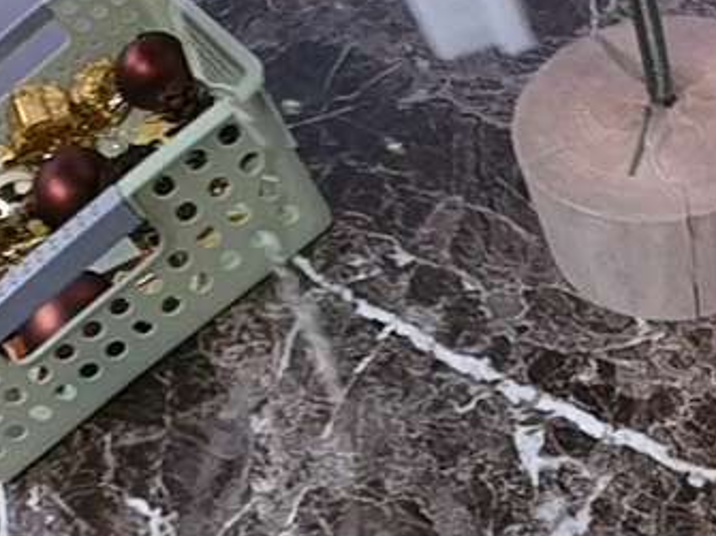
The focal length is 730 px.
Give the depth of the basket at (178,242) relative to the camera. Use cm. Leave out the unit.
26.7
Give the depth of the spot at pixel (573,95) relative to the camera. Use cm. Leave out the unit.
22.1
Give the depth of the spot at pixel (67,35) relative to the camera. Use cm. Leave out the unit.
45.4
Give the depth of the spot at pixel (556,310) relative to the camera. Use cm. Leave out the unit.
23.6
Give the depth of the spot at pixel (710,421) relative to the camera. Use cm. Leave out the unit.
18.9
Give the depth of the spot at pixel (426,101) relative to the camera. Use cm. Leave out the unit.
33.2
